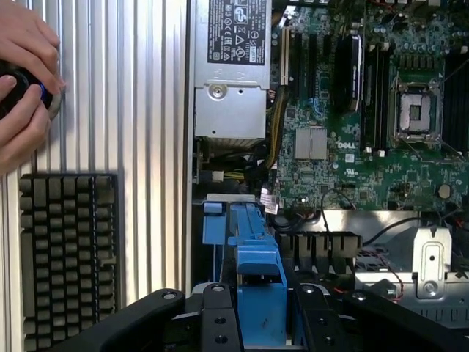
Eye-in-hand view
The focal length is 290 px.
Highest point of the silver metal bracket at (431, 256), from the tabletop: 0.112 metres
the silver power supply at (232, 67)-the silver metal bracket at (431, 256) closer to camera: the silver power supply
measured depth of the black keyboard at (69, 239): 0.385 metres
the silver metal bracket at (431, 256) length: 0.085 metres
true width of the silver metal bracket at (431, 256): 0.047 metres
